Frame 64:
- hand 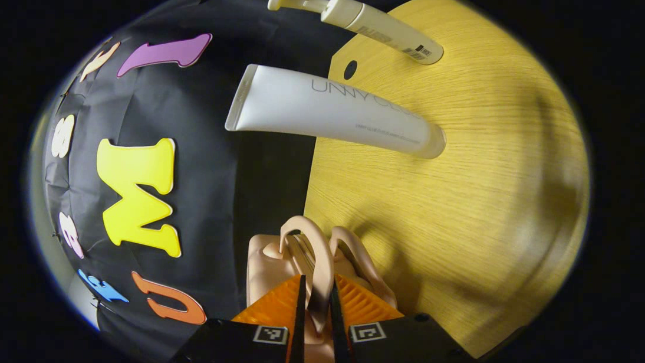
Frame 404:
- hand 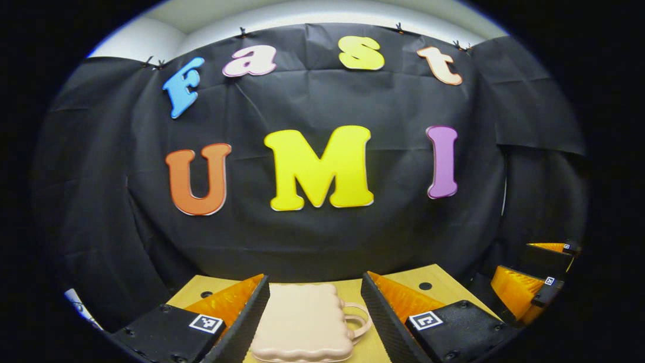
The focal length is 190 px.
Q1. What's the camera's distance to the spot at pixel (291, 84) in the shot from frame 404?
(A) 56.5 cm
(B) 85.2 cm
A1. A

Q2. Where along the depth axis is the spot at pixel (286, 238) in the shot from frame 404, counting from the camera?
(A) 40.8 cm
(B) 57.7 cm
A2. B

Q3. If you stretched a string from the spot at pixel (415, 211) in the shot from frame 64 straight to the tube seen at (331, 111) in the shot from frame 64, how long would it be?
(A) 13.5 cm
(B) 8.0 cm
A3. A

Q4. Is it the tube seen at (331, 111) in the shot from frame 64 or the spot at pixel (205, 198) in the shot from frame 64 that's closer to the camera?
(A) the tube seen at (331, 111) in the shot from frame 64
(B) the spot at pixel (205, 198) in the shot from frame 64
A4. A

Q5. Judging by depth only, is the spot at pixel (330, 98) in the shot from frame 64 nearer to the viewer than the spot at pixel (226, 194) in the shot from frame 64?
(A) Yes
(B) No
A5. A

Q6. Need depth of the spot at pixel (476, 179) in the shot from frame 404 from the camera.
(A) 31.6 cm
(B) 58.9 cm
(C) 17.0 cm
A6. B

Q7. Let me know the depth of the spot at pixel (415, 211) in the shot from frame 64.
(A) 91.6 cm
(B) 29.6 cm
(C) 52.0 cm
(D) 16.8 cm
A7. D

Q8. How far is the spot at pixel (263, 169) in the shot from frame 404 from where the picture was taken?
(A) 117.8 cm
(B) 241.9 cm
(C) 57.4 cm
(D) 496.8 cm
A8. C

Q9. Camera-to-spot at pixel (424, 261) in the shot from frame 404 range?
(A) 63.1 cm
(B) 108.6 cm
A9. A

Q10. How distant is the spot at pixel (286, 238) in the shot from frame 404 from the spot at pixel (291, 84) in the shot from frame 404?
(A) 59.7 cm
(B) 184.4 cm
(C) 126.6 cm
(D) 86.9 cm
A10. A

